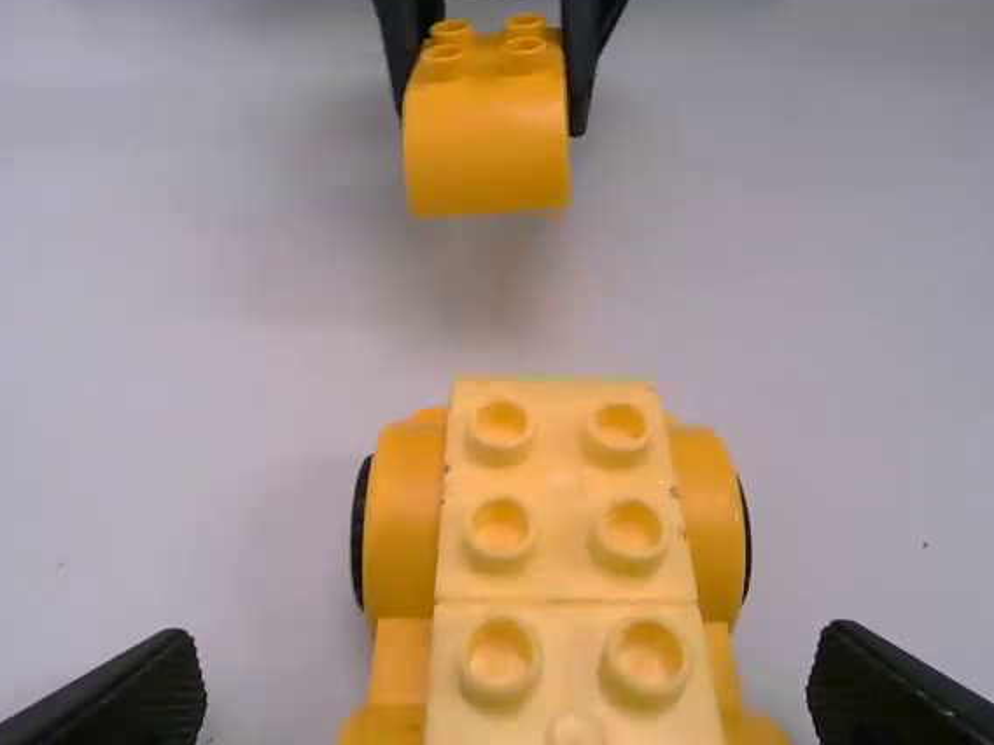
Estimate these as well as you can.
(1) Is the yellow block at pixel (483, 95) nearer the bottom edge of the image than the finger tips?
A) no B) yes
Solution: A
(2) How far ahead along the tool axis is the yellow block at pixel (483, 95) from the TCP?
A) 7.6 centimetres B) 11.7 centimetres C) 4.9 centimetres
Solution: A
